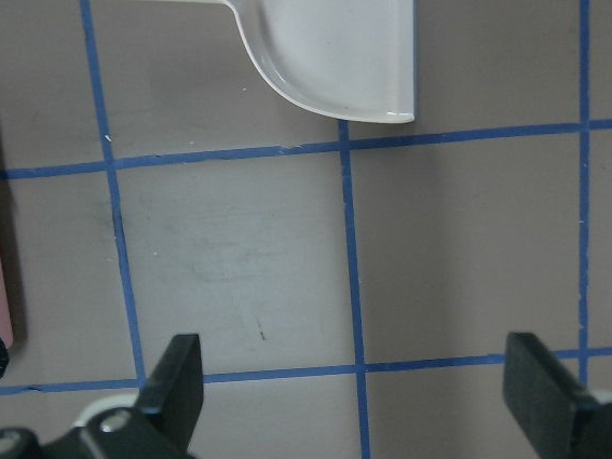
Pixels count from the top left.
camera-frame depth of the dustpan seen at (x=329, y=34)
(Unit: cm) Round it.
48 centimetres

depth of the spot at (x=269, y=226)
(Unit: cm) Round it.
52 centimetres

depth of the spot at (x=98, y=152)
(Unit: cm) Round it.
51 centimetres

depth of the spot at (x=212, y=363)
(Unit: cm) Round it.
55 centimetres

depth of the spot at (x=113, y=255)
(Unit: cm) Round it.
53 centimetres

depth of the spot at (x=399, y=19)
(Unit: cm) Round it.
48 centimetres

